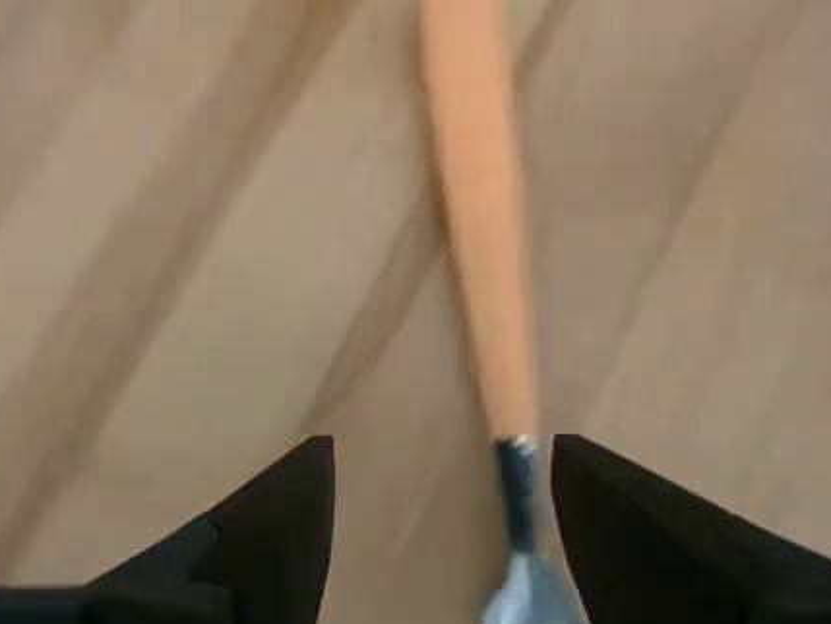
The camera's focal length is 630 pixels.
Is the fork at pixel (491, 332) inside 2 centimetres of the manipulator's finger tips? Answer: no
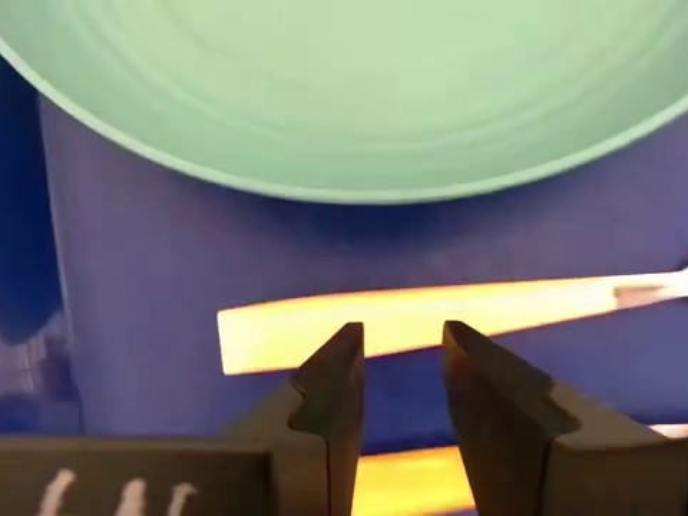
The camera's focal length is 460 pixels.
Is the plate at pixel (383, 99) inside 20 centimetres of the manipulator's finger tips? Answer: yes
